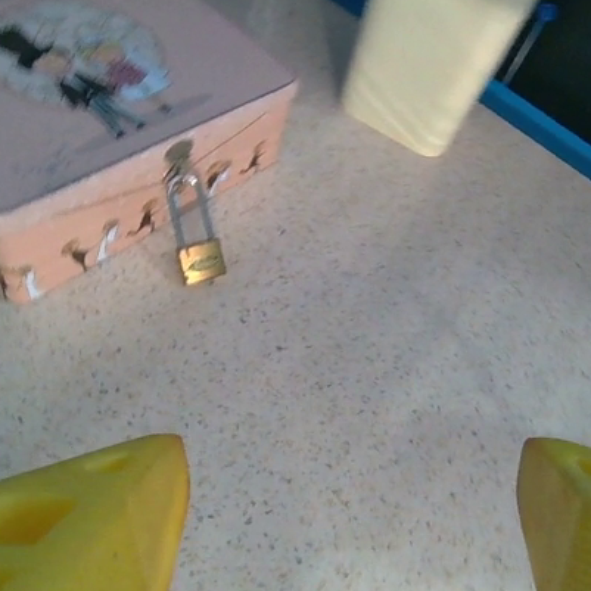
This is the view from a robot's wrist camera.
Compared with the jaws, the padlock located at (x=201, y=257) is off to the left.
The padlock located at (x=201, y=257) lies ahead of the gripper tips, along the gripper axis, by 278 millimeters.
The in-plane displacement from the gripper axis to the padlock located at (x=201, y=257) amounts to 103 millimeters to the left and 104 millimeters down.
